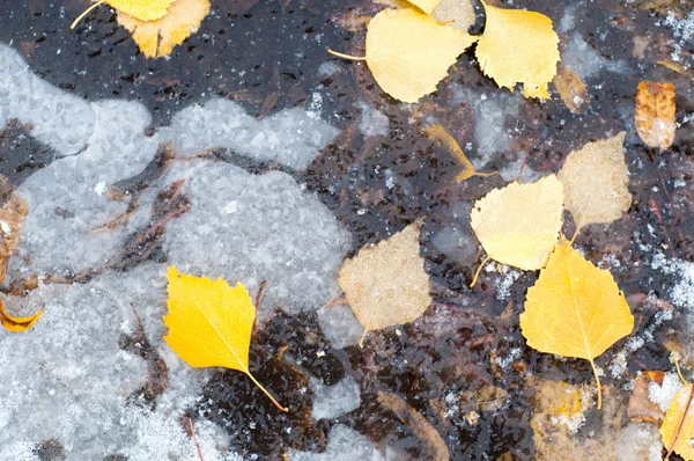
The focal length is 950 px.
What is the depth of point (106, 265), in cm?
39.8
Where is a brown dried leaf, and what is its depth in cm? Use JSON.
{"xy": [388, 282], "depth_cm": 39.6}
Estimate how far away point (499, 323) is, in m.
0.401
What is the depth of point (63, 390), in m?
0.396
